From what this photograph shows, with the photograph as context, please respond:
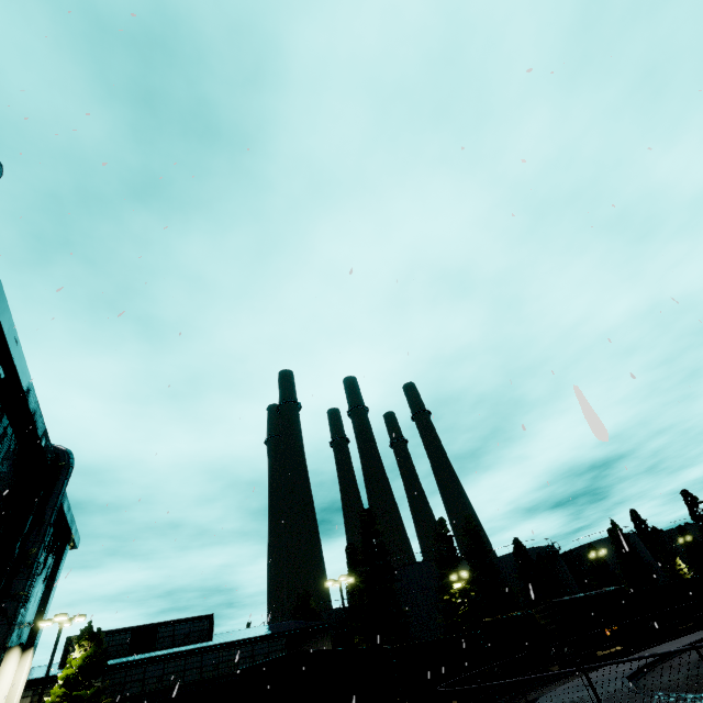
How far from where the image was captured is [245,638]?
95.0ft

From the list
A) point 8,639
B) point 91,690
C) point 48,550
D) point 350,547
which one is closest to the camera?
point 8,639

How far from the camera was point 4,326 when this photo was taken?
44.5ft

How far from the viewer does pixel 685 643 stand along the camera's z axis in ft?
92.4

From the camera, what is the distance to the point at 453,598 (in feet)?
128

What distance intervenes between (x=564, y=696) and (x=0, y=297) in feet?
111

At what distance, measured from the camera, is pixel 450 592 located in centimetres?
3975

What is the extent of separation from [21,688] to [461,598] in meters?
37.6

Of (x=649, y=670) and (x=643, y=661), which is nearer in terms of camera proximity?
(x=649, y=670)

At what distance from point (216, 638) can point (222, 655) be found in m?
5.36

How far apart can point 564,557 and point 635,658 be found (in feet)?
263

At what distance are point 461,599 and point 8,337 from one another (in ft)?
149

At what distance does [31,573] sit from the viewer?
16.7 m

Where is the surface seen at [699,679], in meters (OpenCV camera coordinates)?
(16.09, 15.17, 16.27)

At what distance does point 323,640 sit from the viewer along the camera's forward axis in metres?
30.9

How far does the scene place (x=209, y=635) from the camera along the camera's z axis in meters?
30.7

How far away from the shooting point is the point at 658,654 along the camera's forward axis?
420 cm

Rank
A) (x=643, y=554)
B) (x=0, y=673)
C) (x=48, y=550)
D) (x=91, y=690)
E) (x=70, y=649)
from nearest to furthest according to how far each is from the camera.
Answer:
(x=0, y=673) < (x=91, y=690) < (x=48, y=550) < (x=70, y=649) < (x=643, y=554)

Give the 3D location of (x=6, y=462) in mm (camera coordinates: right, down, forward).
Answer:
(-16815, 5427, 17109)

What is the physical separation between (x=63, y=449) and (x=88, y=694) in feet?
51.1

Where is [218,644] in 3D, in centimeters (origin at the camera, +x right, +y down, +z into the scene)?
(-1068, 2344, 2814)

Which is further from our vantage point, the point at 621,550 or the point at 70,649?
the point at 621,550

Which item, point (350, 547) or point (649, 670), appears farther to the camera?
point (350, 547)
